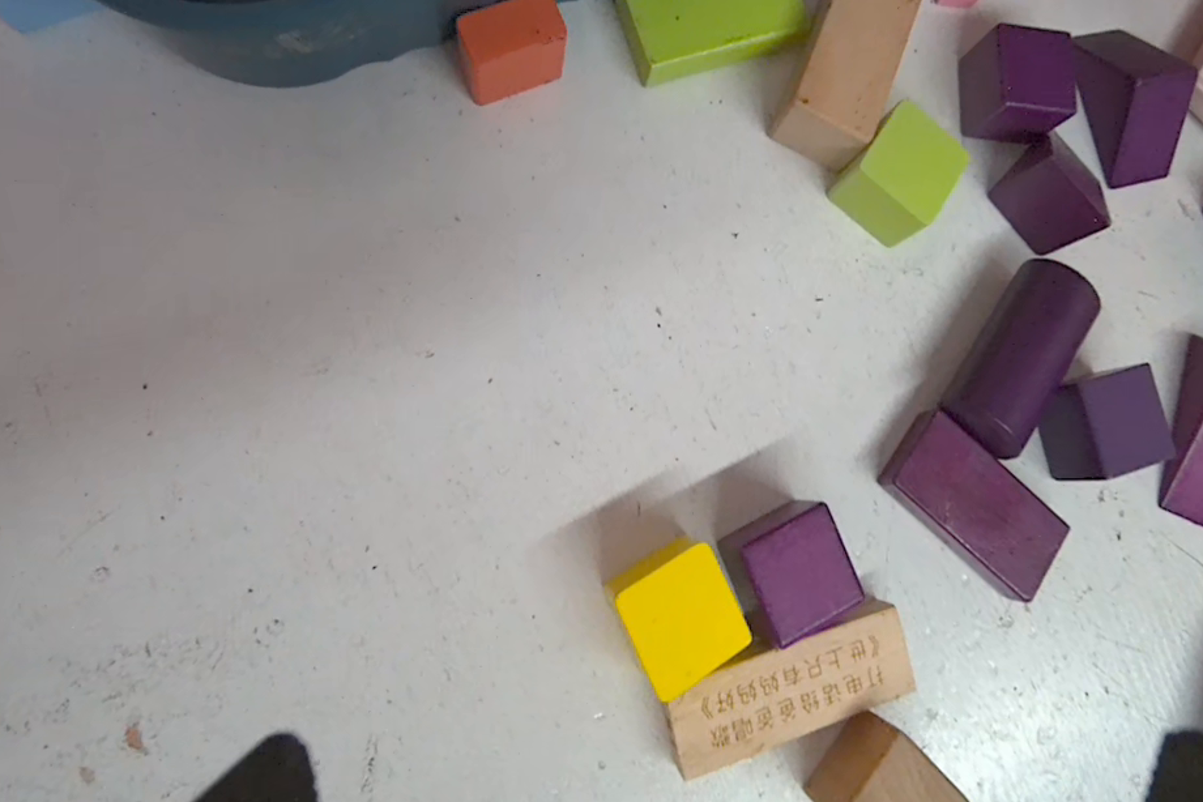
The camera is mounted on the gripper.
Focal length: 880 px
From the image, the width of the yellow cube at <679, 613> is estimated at 1 inch.
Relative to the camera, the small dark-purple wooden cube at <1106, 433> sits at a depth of 11 inches.
